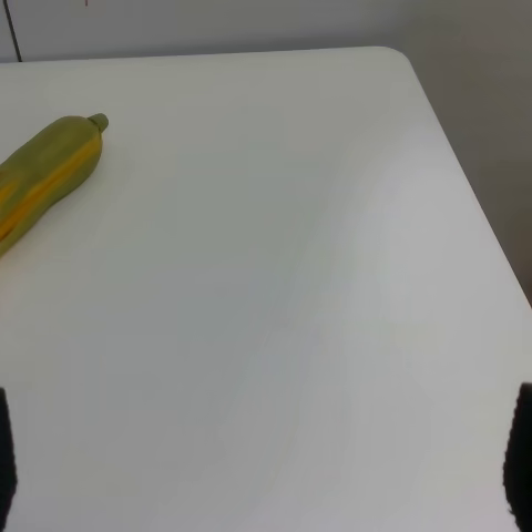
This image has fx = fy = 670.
Operator: What is the projected distance from the fingertips to the corn at pixel <0, 205> along the approach direction?
Robot: 367 mm or so.
Operator: To get my fingers lined up with the corn at pixel <0, 205>, which way and how far do I move sideways?
Robot: My estimate is 180 mm left.
